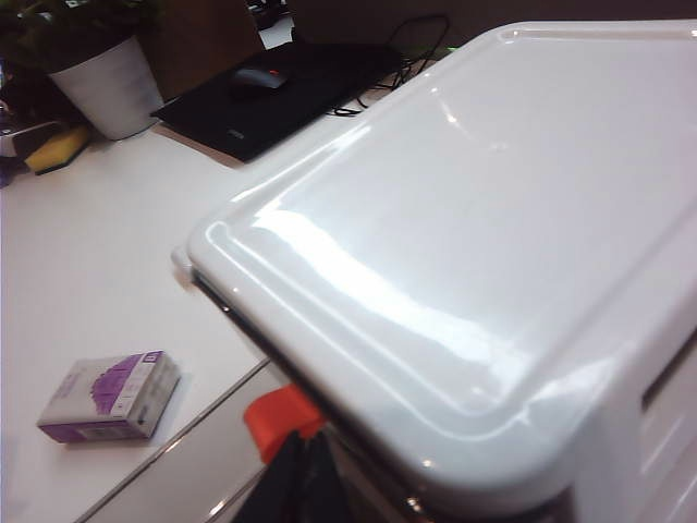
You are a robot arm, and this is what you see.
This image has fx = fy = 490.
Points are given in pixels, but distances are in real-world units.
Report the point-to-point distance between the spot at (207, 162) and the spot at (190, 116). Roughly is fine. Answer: 146 millimeters
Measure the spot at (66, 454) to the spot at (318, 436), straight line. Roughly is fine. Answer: 312 millimeters
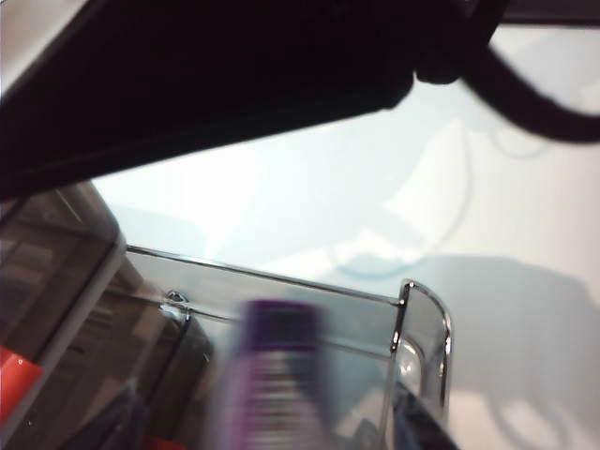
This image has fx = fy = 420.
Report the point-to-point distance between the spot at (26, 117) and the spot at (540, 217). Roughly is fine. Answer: 278 millimeters
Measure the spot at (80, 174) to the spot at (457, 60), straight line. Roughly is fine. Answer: 79 millimeters
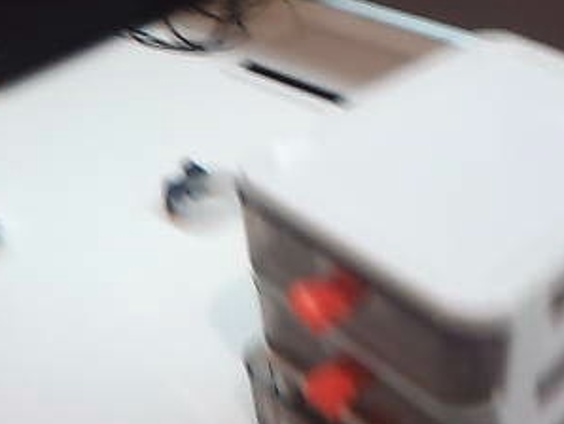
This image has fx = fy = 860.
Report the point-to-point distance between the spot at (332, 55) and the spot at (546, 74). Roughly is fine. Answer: 412 millimeters
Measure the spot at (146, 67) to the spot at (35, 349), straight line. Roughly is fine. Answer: 351 millimeters
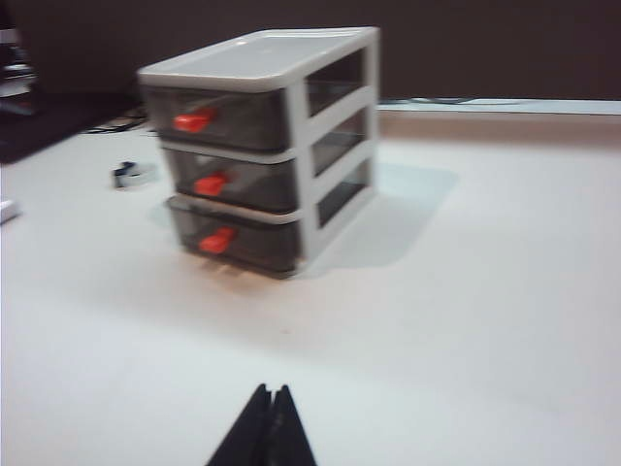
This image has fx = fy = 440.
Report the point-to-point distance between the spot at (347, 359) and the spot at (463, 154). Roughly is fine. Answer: 337 millimeters
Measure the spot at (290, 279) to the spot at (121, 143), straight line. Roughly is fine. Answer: 462 millimeters
